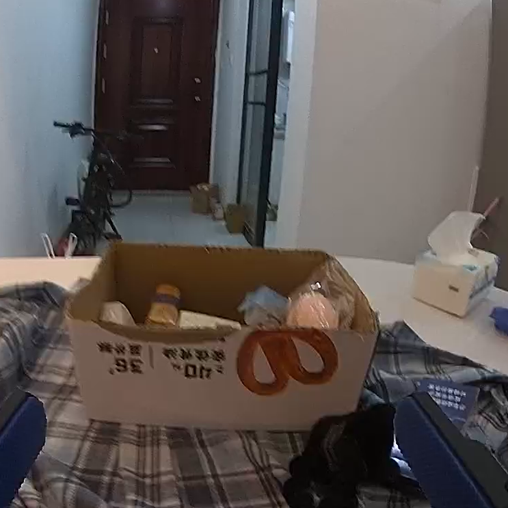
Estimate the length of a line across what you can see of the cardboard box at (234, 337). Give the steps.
Actual size: about 20.4 cm
Endpoints: (70, 330), (374, 344)
Apparent size = sqrt((374 - 70)^2 + (344 - 330)^2) = 304 px
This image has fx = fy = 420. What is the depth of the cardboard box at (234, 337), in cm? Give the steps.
Depth = focal length * actual size / apparent size = 420 * 20.4 / 304 = 28.2 cm
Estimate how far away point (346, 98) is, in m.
1.566
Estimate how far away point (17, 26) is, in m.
1.466
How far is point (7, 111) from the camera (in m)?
1.536
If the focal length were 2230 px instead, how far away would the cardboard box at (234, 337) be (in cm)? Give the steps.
Depth = focal length * actual size / apparent size = 2230 * 20.4 / 304 = 149.6 cm
